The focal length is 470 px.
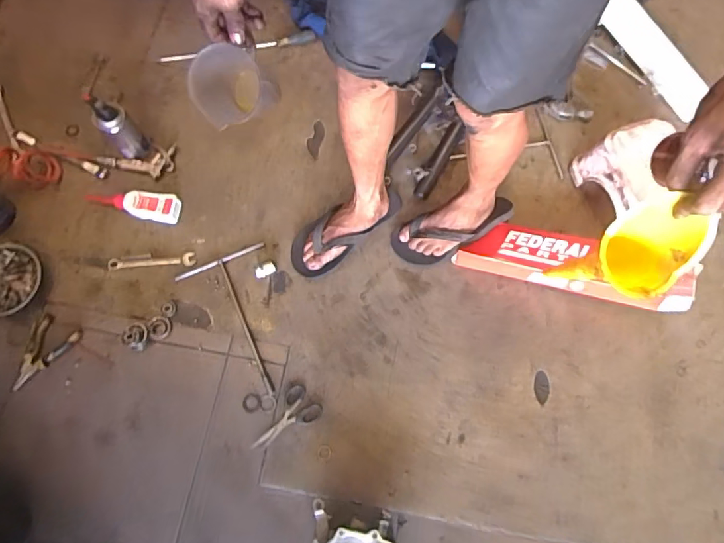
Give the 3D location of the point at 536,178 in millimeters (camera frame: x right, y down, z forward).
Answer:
(435, -231, 1137)

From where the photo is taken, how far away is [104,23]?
136.2 cm

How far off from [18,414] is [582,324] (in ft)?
4.06

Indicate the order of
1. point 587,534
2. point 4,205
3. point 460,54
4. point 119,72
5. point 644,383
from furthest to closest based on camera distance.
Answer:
point 119,72 → point 4,205 → point 644,383 → point 587,534 → point 460,54

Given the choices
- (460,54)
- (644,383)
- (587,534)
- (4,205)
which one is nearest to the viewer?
(460,54)

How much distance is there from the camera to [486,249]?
1028 mm

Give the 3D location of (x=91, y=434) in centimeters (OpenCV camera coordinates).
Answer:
(-56.7, 34.5, 102.3)

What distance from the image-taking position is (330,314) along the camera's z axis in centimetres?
104.7

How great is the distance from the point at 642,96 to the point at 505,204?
1.760ft

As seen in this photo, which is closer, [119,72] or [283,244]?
[283,244]

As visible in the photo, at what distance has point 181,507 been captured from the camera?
3.150ft

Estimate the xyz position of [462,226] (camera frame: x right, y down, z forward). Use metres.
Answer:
(0.226, -0.099, 1.027)

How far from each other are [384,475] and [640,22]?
1342 mm

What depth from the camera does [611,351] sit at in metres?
0.99

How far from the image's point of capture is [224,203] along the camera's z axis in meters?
1.13

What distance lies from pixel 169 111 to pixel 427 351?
88.6 cm

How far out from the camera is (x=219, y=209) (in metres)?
1.13

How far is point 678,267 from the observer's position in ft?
1.42

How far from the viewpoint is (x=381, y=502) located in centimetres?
93.0

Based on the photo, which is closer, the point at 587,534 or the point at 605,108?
the point at 587,534

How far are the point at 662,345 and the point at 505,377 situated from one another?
0.36 meters

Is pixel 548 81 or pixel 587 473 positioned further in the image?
pixel 587 473

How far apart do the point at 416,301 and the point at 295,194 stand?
38.6cm
